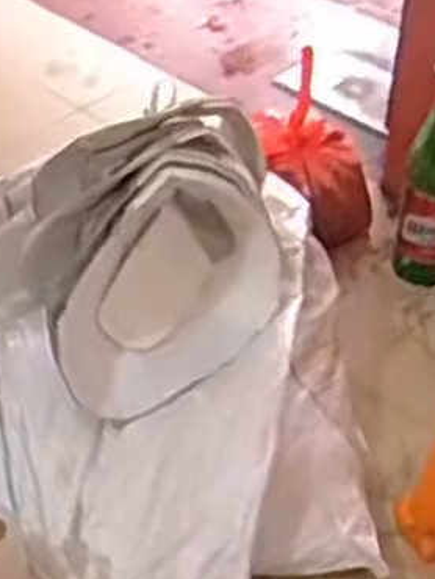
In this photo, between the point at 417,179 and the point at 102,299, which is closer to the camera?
the point at 102,299

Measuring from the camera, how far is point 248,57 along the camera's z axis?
1759mm

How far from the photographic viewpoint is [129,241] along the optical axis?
112.1 centimetres

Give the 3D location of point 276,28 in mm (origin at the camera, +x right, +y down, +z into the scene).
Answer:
(89, -401, 1815)

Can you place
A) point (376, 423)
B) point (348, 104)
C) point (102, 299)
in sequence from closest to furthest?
point (102, 299) → point (376, 423) → point (348, 104)

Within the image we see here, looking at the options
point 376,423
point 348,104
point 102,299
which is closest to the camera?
point 102,299

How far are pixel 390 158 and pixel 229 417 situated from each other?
57.9 centimetres

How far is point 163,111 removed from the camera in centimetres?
121.4

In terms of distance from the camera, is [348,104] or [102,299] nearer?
[102,299]

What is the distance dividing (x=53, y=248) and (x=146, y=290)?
10.8cm

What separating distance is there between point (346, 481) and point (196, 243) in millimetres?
282

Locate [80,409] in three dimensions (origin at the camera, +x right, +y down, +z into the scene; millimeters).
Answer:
(-128, 112, 1069)

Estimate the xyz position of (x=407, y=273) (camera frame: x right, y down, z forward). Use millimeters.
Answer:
(221, -19, 1378)

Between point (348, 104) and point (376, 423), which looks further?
point (348, 104)

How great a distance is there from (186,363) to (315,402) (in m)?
0.131

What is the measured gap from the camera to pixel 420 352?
1.294 m

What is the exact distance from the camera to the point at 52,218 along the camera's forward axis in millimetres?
1083

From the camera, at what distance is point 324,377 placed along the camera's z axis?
3.871 feet

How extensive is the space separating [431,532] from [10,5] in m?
1.150

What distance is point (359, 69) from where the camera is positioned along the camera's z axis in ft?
5.696

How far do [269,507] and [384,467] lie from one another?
186 millimetres

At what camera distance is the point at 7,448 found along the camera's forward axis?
108.0cm

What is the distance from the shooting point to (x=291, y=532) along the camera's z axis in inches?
40.45
